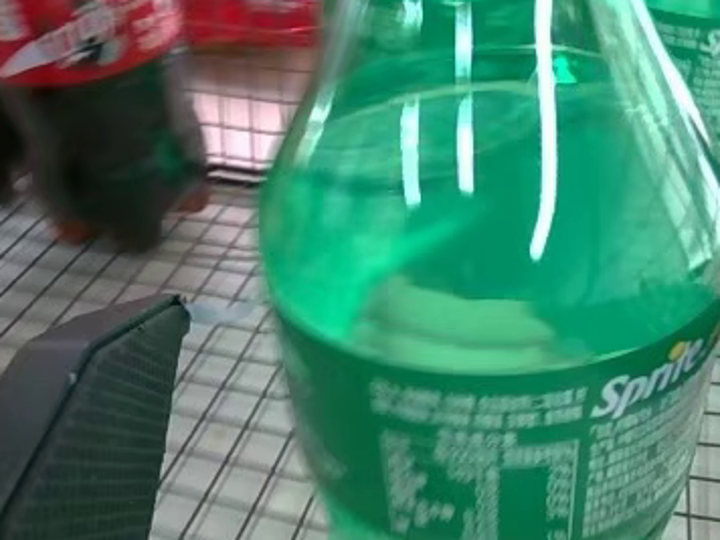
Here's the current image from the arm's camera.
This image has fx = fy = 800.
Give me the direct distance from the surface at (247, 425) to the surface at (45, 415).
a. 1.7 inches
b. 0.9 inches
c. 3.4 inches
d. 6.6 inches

d

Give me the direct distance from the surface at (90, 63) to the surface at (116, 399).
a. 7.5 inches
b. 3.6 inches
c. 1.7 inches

a

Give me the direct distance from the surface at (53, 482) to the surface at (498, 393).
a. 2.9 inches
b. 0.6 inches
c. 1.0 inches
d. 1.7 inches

d

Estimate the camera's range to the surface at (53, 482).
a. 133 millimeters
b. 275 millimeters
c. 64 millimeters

c

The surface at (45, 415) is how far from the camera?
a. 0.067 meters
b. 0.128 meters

a

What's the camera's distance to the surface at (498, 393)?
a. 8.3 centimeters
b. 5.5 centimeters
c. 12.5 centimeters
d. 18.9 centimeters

a

